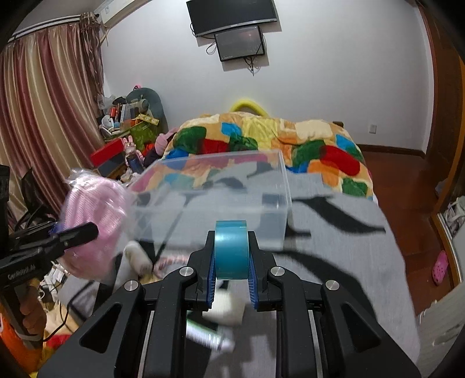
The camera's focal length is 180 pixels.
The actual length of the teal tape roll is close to 0.03 m.
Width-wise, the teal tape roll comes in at 0.02 m.
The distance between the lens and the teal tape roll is 0.09 m.
